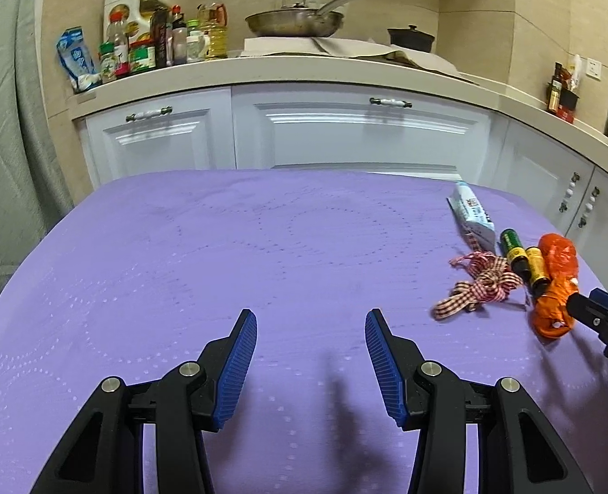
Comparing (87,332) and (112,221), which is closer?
(87,332)

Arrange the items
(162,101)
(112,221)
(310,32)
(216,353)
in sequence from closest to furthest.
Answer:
1. (216,353)
2. (112,221)
3. (162,101)
4. (310,32)

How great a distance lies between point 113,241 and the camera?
262mm

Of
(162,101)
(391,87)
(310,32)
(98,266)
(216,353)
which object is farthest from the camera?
(310,32)

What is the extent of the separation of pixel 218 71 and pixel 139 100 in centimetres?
19.9

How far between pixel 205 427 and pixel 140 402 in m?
0.023

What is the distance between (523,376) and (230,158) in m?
0.695

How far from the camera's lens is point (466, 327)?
0.187 m

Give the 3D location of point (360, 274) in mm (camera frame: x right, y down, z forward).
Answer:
(49, 24, 234)

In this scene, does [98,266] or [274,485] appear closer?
[274,485]

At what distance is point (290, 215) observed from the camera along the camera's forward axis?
30.5 cm

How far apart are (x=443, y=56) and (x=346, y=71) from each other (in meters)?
0.846

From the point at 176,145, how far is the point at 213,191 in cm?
35.1

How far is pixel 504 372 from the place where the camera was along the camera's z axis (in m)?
0.150

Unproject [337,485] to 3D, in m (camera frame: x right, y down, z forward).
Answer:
(0.017, 0.126, 0.105)

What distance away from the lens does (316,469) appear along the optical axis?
0.113 metres

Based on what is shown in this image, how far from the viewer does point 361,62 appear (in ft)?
1.769

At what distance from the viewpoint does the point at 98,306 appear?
19.1 centimetres

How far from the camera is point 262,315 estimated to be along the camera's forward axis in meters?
0.199

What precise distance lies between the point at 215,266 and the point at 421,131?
0.706 meters

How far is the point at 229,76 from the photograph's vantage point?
51.7cm

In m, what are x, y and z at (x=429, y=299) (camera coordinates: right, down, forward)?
(0.104, 0.044, 0.211)
